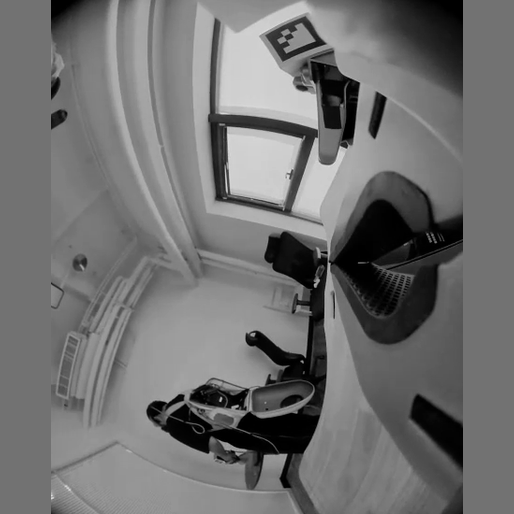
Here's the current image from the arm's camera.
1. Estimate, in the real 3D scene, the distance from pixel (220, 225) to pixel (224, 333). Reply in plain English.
Measured point to point, pixel (220, 225) and pixel (224, 333) are 4.8 ft apart.
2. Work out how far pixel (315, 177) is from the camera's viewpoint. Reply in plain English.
From the viewpoint of this photo, pixel (315, 177) is 4.3 ft away.
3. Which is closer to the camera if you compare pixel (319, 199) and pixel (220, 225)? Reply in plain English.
In this photo, of pixel (319, 199) and pixel (220, 225), the one closer to the camera is pixel (319, 199).
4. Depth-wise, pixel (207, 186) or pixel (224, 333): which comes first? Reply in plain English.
Between pixel (207, 186) and pixel (224, 333), the one that comes first in depth is pixel (207, 186).
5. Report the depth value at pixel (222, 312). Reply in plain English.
The distance between the lens and pixel (222, 312) is 6.5 ft.
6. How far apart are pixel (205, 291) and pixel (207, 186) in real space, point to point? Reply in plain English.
Pixel (205, 291) and pixel (207, 186) sit about 5.0 ft from each other.
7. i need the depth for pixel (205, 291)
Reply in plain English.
Pixel (205, 291) appears at a camera distance of 7.1 ft.
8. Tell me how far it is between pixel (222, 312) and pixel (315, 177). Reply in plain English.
A string stretched from pixel (222, 312) to pixel (315, 177) would measure 6.9 ft.
